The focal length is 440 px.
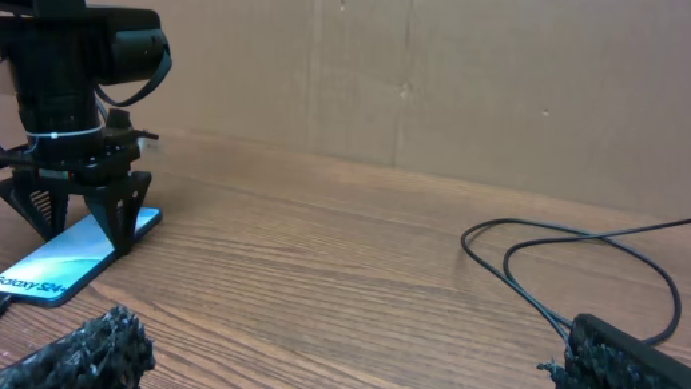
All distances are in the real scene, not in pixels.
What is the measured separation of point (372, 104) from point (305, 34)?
0.471 feet

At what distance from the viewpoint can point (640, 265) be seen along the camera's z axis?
0.450 m

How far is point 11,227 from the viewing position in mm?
470

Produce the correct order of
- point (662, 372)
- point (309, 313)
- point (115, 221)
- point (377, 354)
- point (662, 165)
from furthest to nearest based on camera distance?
point (662, 165), point (115, 221), point (309, 313), point (377, 354), point (662, 372)

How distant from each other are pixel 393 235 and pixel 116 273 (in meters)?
0.278

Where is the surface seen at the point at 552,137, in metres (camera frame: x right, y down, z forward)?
(0.275, -0.076, 0.562)

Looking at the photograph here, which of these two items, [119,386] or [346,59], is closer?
[119,386]

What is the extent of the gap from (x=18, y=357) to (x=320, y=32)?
505mm

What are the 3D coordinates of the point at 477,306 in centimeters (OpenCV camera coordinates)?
(11.8, 10.0, 38.6)

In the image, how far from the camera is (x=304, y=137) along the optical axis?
69.9cm

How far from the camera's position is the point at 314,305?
0.381 metres

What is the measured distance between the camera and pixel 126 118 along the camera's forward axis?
1.525 feet

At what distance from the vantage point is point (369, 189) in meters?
0.589

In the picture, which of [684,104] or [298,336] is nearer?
[298,336]

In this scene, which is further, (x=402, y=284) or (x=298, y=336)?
(x=402, y=284)

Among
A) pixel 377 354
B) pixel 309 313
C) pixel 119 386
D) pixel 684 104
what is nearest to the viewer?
pixel 119 386

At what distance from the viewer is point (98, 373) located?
0.081 m

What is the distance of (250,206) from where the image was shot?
0.530m

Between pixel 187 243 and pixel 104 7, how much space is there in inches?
9.17

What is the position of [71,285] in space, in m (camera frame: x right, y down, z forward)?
(-0.233, 0.077, 0.377)

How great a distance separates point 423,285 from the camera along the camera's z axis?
0.410m

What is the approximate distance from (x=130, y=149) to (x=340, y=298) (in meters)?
0.240

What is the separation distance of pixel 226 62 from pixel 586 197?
57.6 cm
